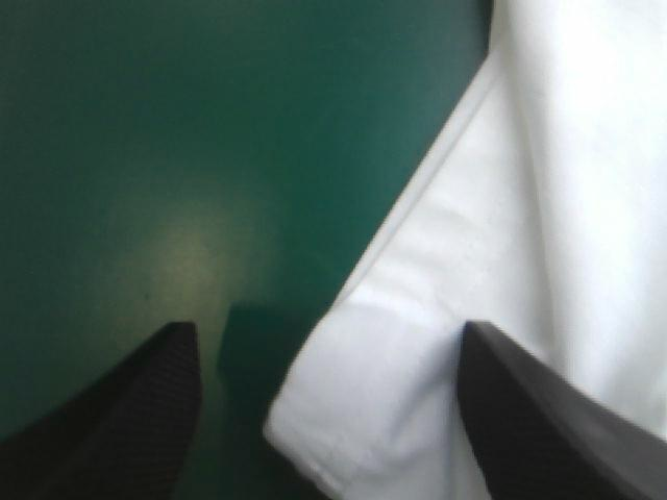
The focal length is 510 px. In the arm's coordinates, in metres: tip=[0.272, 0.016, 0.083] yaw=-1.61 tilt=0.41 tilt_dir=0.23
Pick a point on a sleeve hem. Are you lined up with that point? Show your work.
Sleeve hem: pixel (344, 418)
Where the gripper would land: (339, 352)
Error right in the image ≈ 0.002 m
Error up in the image ≈ -0.016 m
Image right, in the arm's axes = (cos(yaw), sin(yaw)) = (cos(-1.61), sin(-1.61)) = (-0.039, -0.999)
Image up, in the arm's axes = (-sin(yaw), cos(yaw)) = (0.999, -0.039)
Move = error right × image right + error up × image up = 0.002 × (-0.039, -0.999) + (-0.016) × (0.999, -0.039) = (-0.016, -0.001) m
New position = tip + move = (0.272, 0.016) + (-0.016, -0.001) = (0.256, 0.015) m
Length of the move = √((-0.016)² + (-0.001)²) = 0.016 m
Lined up (within 0.02 m)? 0.016 < 0.02, so yes
